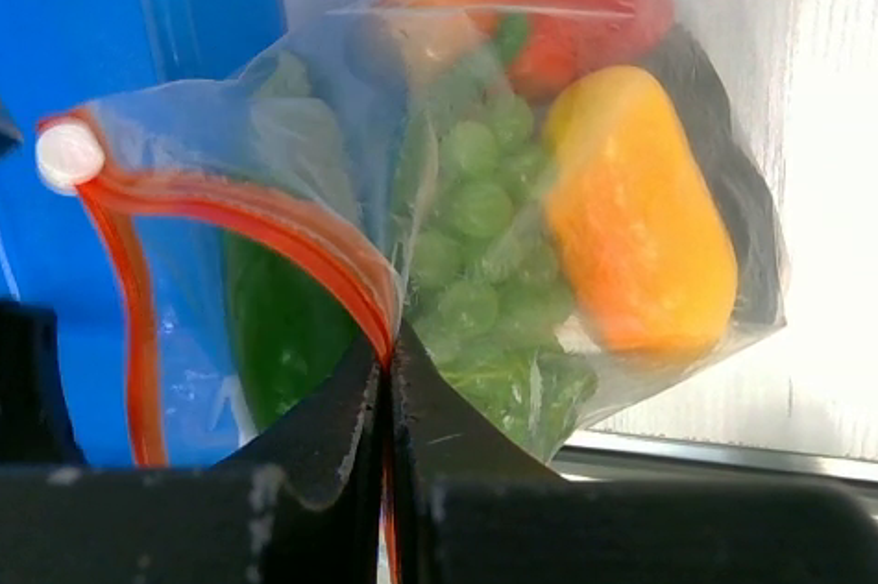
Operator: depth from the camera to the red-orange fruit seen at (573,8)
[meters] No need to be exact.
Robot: about 0.25 meters
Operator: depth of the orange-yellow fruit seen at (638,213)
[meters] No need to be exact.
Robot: about 0.24 meters
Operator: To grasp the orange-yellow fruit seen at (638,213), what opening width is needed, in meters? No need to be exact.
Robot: about 0.06 meters
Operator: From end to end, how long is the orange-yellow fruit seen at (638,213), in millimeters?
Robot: about 107 millimeters
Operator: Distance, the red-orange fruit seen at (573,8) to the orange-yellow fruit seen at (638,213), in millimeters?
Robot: about 77 millimeters
